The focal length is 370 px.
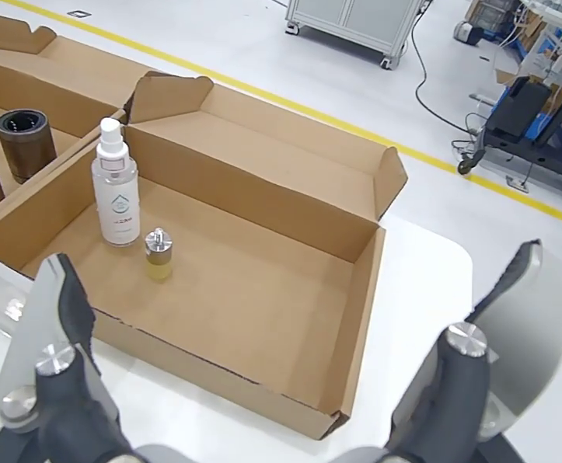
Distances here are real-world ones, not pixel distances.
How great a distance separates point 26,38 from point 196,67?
1.574m

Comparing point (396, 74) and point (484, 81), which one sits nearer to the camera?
point (396, 74)

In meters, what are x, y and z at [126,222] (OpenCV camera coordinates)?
(-0.160, -0.010, 0.372)

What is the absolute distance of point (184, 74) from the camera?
6.528 ft

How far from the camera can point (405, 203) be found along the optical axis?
1.533 metres

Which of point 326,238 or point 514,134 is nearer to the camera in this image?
point 326,238

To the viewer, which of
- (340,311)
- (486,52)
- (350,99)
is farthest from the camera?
(486,52)

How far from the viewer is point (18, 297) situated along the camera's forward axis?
258 millimetres

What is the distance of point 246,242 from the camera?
438 mm

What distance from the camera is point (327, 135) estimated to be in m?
0.607

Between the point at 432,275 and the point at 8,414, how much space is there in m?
0.465

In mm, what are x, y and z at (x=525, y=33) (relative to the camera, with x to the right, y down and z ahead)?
(2203, -1800, 3241)

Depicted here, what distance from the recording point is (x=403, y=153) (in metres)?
1.810

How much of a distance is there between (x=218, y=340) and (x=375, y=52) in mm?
2976

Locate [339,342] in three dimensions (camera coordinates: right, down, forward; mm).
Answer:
(54, 108, 365)

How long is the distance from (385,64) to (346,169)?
7.634ft

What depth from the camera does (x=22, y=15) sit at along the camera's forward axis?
6.892 ft

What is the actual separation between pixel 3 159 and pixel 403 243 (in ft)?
1.695

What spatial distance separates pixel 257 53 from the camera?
7.812 ft

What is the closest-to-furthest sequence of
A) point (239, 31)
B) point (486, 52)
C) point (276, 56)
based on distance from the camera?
point (276, 56), point (239, 31), point (486, 52)

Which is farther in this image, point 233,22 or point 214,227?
point 233,22

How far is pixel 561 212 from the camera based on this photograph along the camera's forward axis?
5.715ft

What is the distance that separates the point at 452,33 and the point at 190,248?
4.171m
